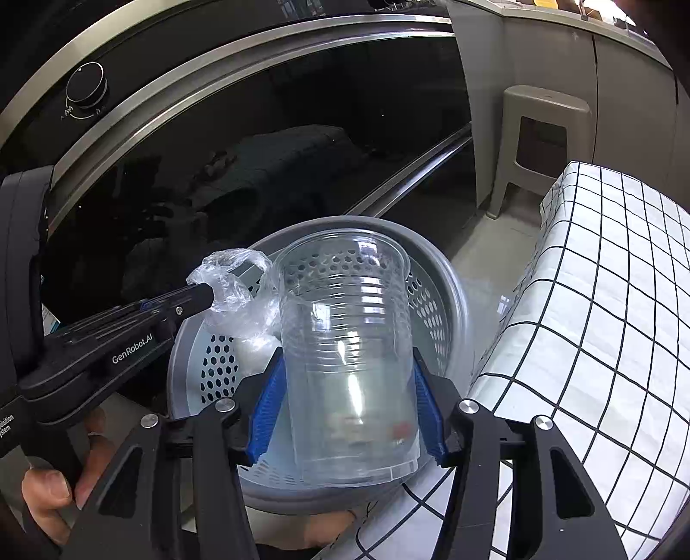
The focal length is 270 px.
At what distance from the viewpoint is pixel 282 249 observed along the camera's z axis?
11.27 inches

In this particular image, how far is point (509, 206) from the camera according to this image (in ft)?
2.639

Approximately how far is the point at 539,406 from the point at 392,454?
0.107m

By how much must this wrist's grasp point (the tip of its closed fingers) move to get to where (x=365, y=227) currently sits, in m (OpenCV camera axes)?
(0.017, -0.099, 0.117)

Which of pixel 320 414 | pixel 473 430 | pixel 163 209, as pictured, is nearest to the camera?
pixel 473 430

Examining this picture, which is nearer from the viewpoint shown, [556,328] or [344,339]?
[344,339]

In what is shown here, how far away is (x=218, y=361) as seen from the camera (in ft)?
0.850

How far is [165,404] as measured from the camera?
0.291 m

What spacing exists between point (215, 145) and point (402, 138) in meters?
0.310

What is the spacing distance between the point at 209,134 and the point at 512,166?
2.663 feet

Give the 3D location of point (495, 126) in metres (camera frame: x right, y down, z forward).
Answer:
(0.457, -0.512, 0.596)

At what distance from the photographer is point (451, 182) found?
560mm

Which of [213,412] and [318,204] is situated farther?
[318,204]

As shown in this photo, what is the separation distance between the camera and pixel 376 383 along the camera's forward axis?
9.6cm

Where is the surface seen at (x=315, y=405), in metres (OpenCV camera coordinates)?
(-0.012, 0.043, 0.096)

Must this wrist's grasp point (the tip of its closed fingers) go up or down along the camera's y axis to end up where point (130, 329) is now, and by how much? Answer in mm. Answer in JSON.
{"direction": "up", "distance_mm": 22}

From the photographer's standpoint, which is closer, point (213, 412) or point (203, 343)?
point (213, 412)

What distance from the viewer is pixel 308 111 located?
0.268 metres

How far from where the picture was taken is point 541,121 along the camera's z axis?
1.494ft

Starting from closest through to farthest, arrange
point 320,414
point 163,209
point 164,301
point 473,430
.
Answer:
point 473,430, point 320,414, point 164,301, point 163,209

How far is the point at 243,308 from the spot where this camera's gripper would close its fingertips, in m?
0.090

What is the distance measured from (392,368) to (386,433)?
2.6cm

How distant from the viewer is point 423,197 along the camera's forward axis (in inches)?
20.01

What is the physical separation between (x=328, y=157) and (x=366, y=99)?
11.4 cm

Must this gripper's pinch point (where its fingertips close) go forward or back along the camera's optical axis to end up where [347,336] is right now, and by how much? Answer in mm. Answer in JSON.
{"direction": "back", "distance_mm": 27}

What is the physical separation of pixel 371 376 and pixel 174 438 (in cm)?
7.4

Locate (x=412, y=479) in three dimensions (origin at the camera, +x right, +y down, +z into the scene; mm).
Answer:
(39, 109, 124)
